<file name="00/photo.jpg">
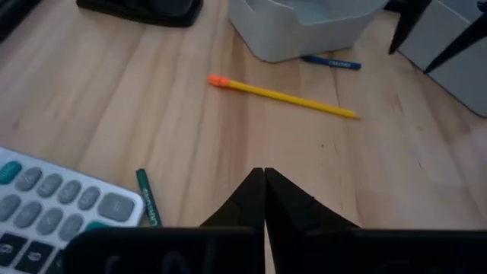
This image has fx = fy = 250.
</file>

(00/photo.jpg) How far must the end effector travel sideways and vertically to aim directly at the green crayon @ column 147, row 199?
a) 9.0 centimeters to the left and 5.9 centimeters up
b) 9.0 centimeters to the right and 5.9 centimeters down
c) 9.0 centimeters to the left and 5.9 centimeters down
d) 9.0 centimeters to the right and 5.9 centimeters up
c
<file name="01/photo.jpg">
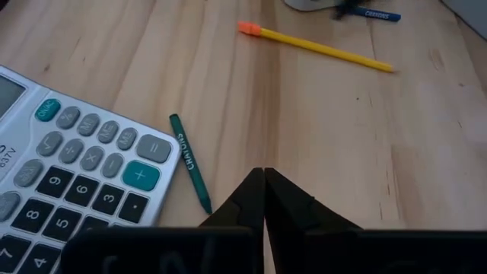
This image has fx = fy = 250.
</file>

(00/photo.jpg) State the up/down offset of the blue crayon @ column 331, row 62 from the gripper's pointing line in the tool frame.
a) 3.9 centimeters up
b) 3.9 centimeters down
a
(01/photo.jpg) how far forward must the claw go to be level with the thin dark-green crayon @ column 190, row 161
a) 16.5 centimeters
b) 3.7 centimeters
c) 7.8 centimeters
c
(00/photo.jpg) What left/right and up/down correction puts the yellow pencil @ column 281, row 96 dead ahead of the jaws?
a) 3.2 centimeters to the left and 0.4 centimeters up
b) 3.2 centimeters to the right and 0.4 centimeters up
b
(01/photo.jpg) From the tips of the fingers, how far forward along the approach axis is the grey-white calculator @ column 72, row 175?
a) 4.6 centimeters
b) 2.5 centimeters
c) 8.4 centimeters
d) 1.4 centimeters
a
